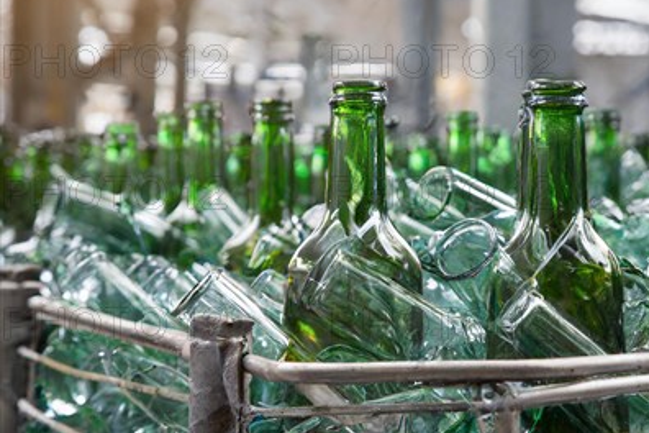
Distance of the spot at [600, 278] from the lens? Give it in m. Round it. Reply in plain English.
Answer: It's roughly 1.03 m from the lens.
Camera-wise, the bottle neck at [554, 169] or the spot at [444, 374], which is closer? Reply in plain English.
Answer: The closer one is the spot at [444, 374].
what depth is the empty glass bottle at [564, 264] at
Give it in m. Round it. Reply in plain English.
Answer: I'd say 1.03 m.
